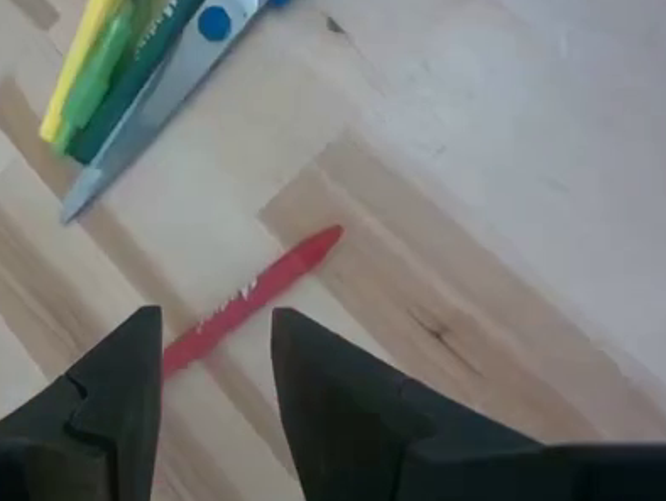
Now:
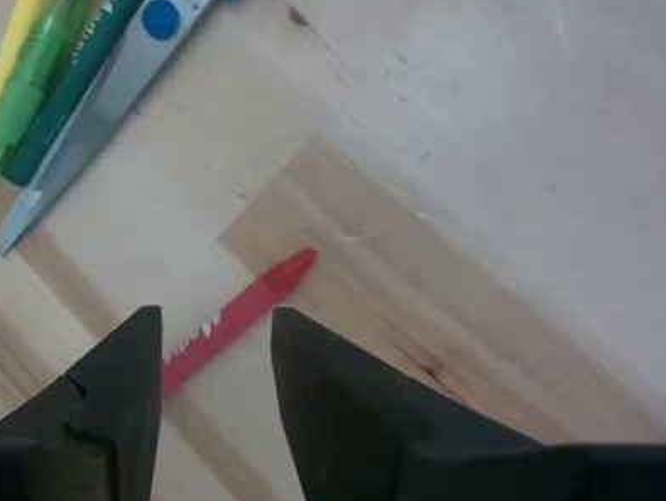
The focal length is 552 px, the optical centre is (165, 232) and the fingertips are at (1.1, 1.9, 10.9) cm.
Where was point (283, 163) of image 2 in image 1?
[315, 151]
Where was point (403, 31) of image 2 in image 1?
[427, 41]
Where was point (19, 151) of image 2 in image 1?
[85, 134]
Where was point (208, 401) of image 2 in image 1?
[243, 354]
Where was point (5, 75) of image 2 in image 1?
[76, 67]
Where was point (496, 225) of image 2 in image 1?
[501, 213]
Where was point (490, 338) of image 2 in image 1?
[491, 308]
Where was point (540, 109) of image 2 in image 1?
[545, 113]
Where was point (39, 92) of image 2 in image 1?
[105, 83]
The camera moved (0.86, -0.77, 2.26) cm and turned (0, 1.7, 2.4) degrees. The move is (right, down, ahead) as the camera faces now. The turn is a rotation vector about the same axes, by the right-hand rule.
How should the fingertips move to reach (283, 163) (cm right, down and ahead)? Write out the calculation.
Match in image 1: (315, 151)
Lens distortion: small
Corrected for the turn = (315, 151) rotated by (0, -1.7, -2.4) degrees = (294, 146)
Shift in y = 146 − 163 = -17 px
Pixels from centre = 146 − 232 = -86 px
Depth = (focal length × move down − pixels from centre × move ahead) ÷ shift = (552 × (-0.77) − (-86) × 2.26) ÷ (-17) = (-425.04 − (-194.36)) ÷ (-17) = -230.68 ÷ (-17) = 13.6 cm
Right of the camera = (x − centre x) × depth ÷ focal length = (283 − 165) × 13.6 ÷ 552 = 2.9 cm
Down from the camera = (y − centre y) × depth ÷ focal length = (163 − 232) × 13.6 ÷ 552 = -1.7 cm
Offset = (right, down, depth) − fingertips = (2.9, -1.7, 13.6) − (1.1, 1.9, 10.9) = (1.8, -3.6, 2.7) cm
Would closing now pinch that exact spot? no
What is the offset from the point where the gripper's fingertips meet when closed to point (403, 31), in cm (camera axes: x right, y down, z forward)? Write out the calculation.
Match in image 1: (427, 41)
Lens distortion: small
Corrected for the turn = (427, 41) rotated by (0, -1.7, -2.4) degrees = (399, 33)
Shift in x = 399 − 403 = -4 px, too small to triangulate
Estimated depth ≈ 13.5 cm
Right of the camera = (x − centre x) × depth ÷ focal length = (403 − 165) × 13.5 ÷ 552 = 5.8 cm
Down from the camera = (y − centre y) × depth ÷ focal length = (31 − 232) × 13.5 ÷ 552 = -4.9 cm
Offset = (right, down, depth) − fingertips = (5.8, -4.9, 13.5) − (1.1, 1.9, 10.9) = (4.7, -6.8, 2.6) cm
Would closing now pinch that exact spot? no
